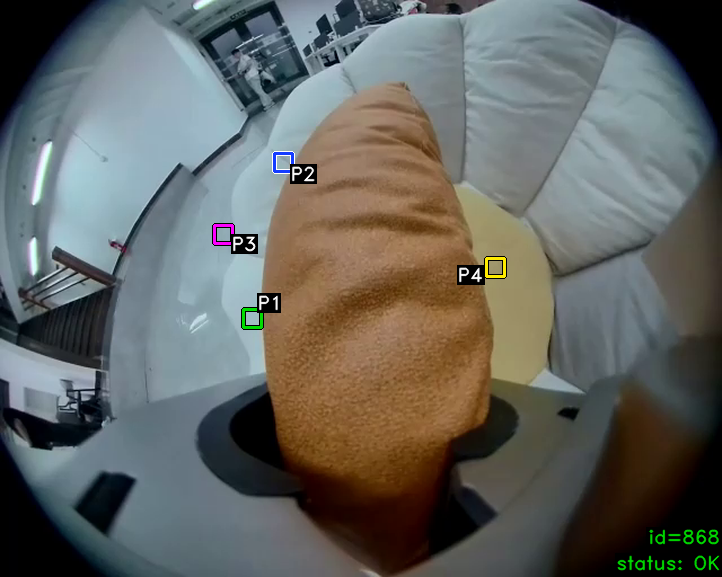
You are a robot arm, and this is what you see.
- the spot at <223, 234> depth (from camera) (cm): 77.2
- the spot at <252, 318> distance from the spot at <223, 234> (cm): 84.6
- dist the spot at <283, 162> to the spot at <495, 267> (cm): 34.8
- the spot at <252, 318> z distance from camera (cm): 25.7
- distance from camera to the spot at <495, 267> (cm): 16.3
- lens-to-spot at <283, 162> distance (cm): 23.6
